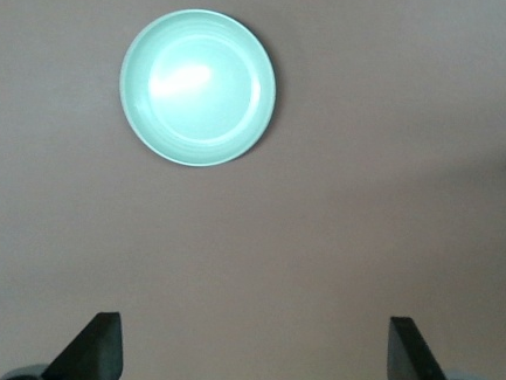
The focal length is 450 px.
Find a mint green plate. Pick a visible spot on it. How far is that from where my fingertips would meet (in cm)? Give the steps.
Where the fingertips would meet: at (256, 338), depth ≈ 16.4 cm
Mint green plate: at (196, 74), depth ≈ 59.7 cm
Ahead = object depth − fingertip depth = 59.7 − 16.4 = 43.3 cm
Right of the fingertips ≈ -10.6 cm
Down from the fingertips ≈ -18.5 cm
Total distance = √(ahead² + right² + down²) = √(43.3² + (-10.6)² + (-18.5)²) = 48.3 cm
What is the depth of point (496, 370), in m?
0.668
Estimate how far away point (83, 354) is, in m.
0.122
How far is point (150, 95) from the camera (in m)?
0.602
